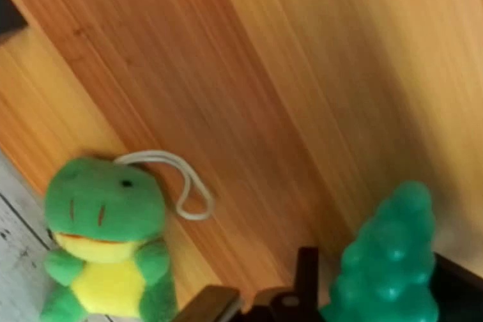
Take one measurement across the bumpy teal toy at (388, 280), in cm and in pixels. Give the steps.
Actual size ≈ 2.8 cm
Opposite edges: (335, 280), (430, 280)
Size in the image = 430 - 335 = 95 px
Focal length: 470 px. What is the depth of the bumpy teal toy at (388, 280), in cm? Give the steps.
Depth = focal length × actual size / size in the image = 470 × 2.8 / 95 = 13.9 cm
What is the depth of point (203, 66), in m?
0.143
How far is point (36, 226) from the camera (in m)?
0.183
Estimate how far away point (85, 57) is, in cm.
14.9
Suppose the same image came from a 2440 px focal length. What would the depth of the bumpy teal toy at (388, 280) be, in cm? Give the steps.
Depth = focal length × actual size / size in the image = 2440 × 2.8 / 95 = 71.9 cm
